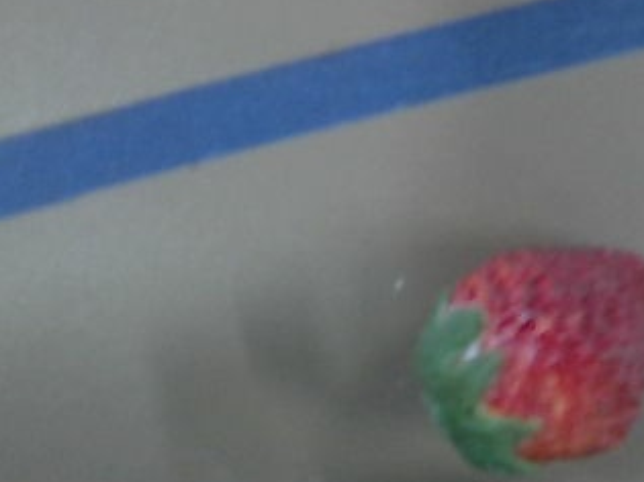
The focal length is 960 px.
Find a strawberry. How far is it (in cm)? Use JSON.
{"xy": [534, 356], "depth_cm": 12.3}
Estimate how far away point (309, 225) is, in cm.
13.9
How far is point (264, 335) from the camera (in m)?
0.144
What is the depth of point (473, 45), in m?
0.134
